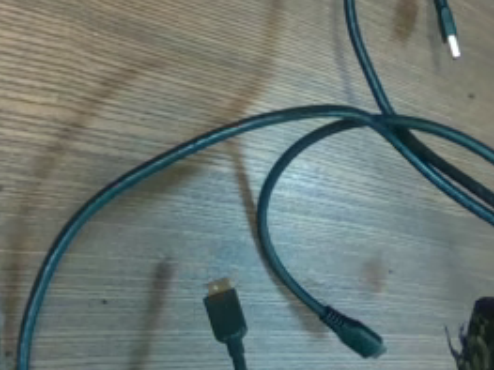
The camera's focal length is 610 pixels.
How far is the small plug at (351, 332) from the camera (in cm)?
32.7
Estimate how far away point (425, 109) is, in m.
0.389
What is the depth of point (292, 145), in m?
0.328
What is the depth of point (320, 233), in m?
0.345
